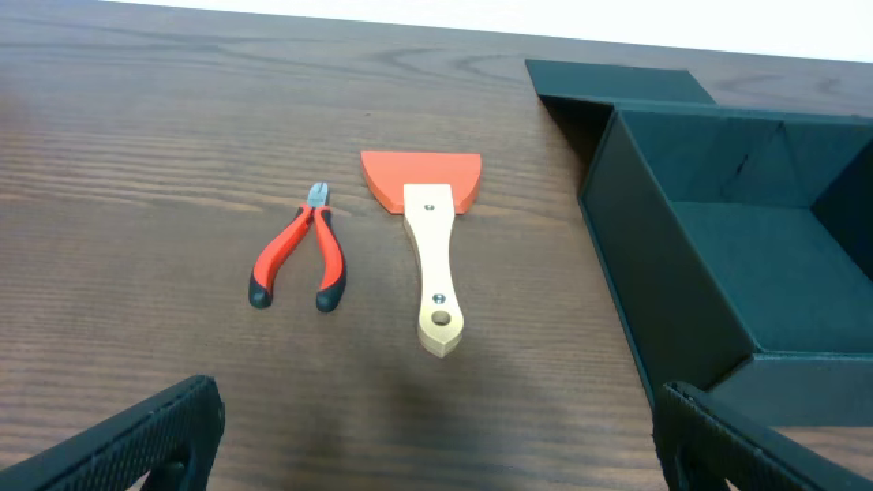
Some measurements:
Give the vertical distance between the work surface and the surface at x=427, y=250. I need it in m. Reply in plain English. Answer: Relative to the work surface, the height of the surface at x=427, y=250 is 0.018 m.
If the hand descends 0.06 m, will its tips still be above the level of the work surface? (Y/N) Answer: Y
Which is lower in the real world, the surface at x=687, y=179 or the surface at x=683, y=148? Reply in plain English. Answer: The one that's lower is the surface at x=687, y=179.
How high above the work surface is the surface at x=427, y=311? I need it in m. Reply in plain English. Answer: Measured up from the work surface, the surface at x=427, y=311 is at 0.017 m.
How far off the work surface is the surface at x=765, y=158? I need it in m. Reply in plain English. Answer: Relative to the work surface, the height of the surface at x=765, y=158 is 0.053 m.
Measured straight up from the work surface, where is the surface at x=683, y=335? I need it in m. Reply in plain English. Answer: The surface at x=683, y=335 is 0.046 m above the work surface.
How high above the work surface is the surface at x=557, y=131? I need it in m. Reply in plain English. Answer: Relative to the work surface, the height of the surface at x=557, y=131 is 0.000 m.
